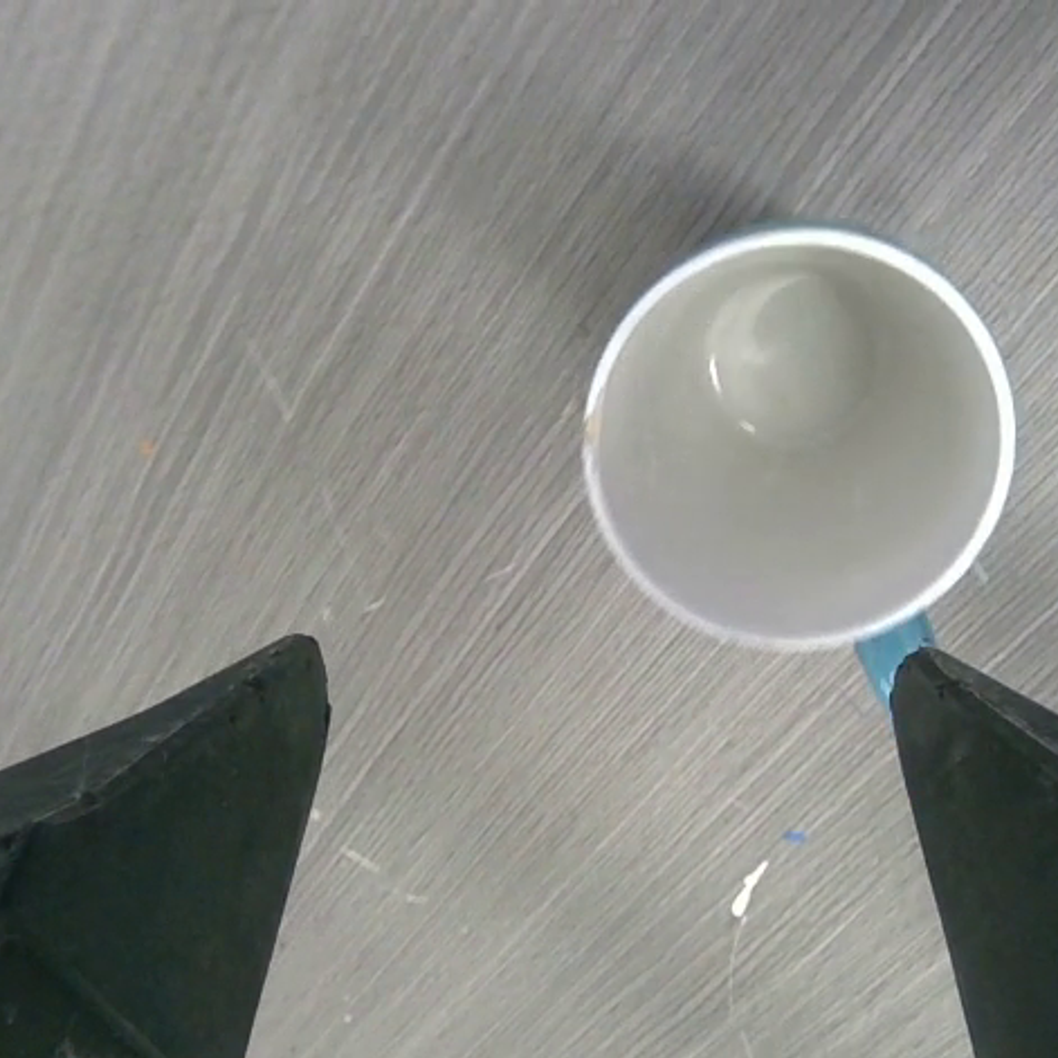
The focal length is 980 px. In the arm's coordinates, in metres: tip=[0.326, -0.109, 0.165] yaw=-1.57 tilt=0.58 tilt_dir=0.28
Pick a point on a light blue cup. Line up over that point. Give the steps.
Light blue cup: at (800, 409)
Spot straight below the gripper: (657, 558)
Offset right in the picture: about 0.028 m
Offset up in the picture: about 0.014 m
Picture right, in the arm's axes = (cos(yaw), sin(yaw)) = (cos(-1.57), sin(-1.57)) = (0.001, -1.000)
Picture up, in the arm's axes = (-sin(yaw), cos(yaw)) = (1.000, 0.001)
Move = offset right * picture right + offset up * picture up = 0.028 * (0.001, -1.000) + 0.014 * (1.000, 0.001) = (0.014, -0.028) m
Target = tip + move = (0.326, -0.109) + (0.014, -0.028) = (0.340, -0.137) m
Length of the move = sqrt(0.014^2 + (-0.028)^2) = 0.031 m
Lined up to begin with (within 0.02 m)? 0.031 >= 0.02, so no
